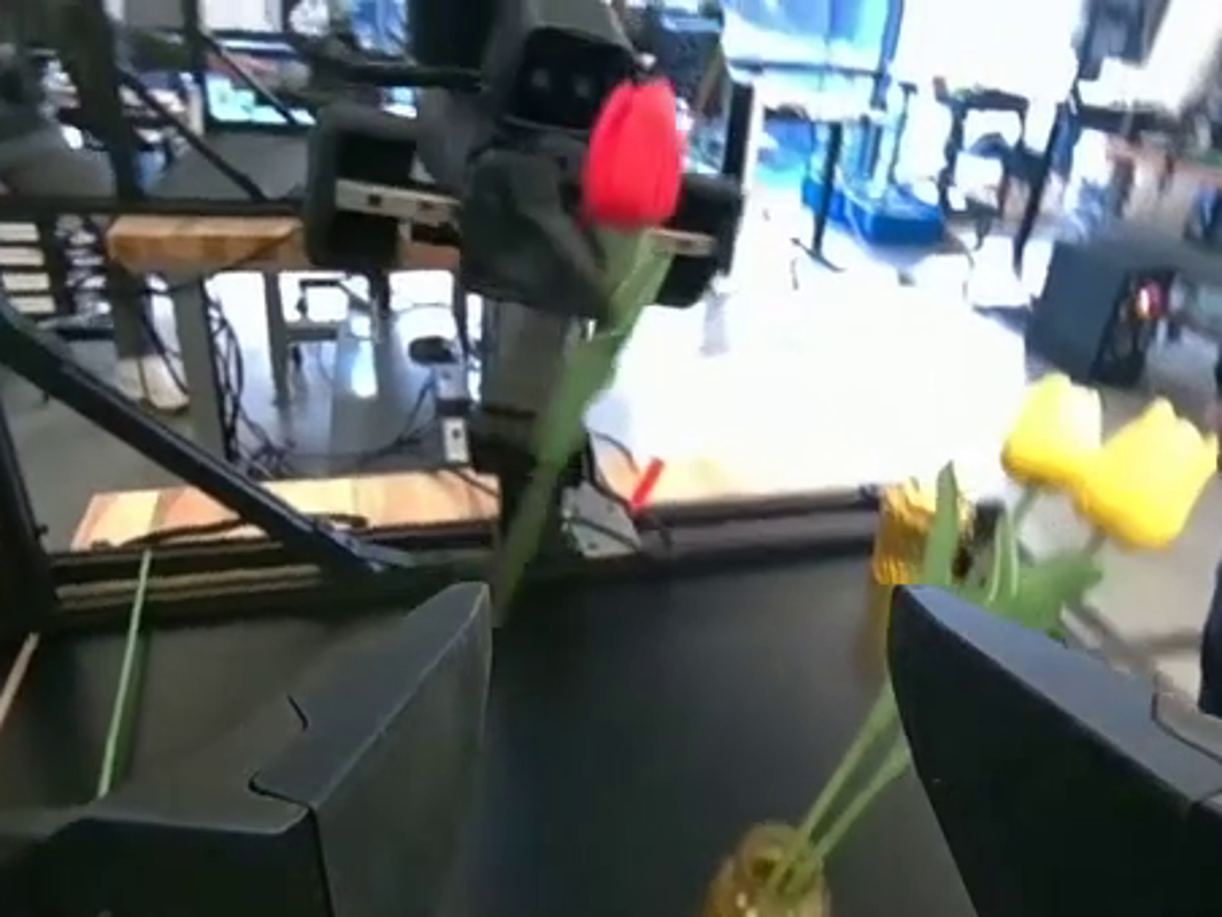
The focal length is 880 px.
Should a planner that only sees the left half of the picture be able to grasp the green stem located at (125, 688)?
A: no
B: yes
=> B
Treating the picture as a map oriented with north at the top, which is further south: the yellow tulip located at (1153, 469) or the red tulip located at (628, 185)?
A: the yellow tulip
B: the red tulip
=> A
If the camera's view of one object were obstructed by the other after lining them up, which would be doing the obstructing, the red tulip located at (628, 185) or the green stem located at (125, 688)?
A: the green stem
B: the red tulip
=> B
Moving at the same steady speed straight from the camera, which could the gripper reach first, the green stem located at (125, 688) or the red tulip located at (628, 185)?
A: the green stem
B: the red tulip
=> B
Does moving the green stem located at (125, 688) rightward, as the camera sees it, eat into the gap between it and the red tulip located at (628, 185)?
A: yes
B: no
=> A
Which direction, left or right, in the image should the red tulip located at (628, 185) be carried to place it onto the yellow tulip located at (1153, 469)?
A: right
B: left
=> A
